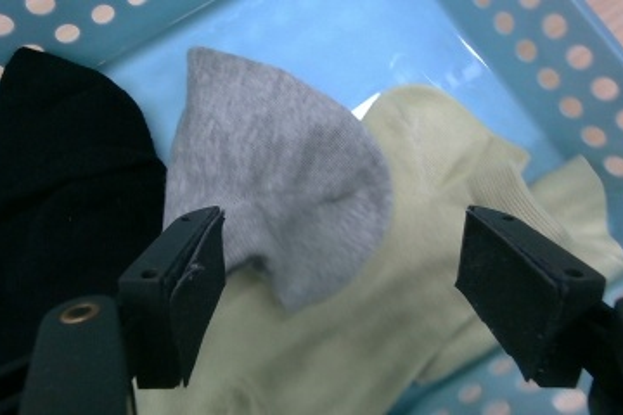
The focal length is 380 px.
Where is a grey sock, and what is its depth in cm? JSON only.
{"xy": [277, 156], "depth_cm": 12.6}
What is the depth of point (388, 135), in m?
0.16
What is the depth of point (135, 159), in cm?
13.7
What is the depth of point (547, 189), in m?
0.16
